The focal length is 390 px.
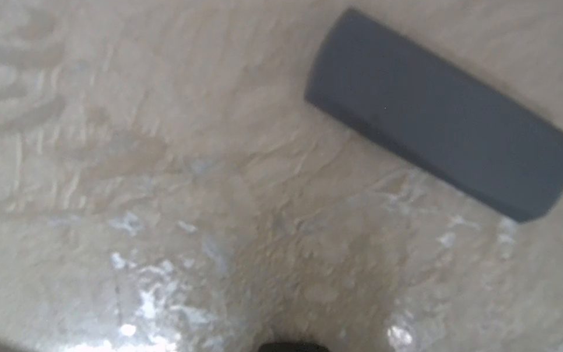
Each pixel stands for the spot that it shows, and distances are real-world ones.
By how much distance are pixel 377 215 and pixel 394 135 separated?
19 millimetres

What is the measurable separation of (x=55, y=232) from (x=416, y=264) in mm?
82

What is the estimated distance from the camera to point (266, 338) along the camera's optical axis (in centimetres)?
9.3

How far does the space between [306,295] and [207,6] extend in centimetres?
6.2

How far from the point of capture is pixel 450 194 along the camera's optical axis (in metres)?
0.086

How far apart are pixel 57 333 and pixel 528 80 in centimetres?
11.8

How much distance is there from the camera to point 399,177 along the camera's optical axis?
86mm

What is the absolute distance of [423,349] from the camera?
93 millimetres

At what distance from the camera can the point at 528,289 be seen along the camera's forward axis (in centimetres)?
9.0

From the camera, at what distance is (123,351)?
9.4cm

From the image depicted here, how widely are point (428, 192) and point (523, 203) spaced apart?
0.72 inches

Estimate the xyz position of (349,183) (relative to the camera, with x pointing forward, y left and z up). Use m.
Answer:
(0.086, -0.015, -0.002)

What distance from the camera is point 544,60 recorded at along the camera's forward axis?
8.1 centimetres

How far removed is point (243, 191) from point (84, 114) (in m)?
0.036

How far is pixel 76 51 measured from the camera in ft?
0.267

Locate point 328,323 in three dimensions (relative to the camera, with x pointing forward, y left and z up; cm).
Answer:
(9.2, -1.1, -3.3)

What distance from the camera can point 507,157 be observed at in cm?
7.7

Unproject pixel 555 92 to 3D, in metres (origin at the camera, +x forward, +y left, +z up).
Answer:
(0.082, -0.058, 0.016)
